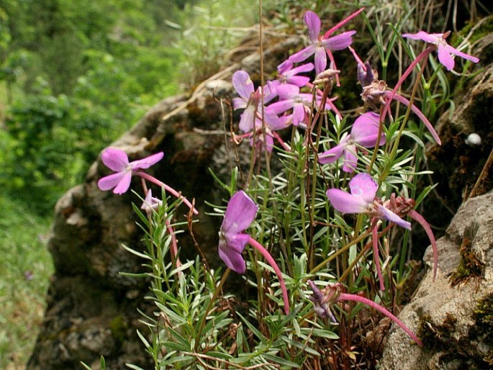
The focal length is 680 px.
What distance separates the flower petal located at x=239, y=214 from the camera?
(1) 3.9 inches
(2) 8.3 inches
(2) 8.3 inches
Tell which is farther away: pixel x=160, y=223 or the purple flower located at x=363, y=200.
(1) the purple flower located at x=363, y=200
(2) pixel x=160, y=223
(2) pixel x=160, y=223
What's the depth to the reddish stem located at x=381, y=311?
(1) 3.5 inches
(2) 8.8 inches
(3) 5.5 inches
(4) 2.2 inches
(2) 8.8 inches
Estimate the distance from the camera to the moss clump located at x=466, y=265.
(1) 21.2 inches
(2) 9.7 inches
(2) 9.7 inches
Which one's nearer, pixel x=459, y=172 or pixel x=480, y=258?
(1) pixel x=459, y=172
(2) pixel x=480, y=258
(2) pixel x=480, y=258
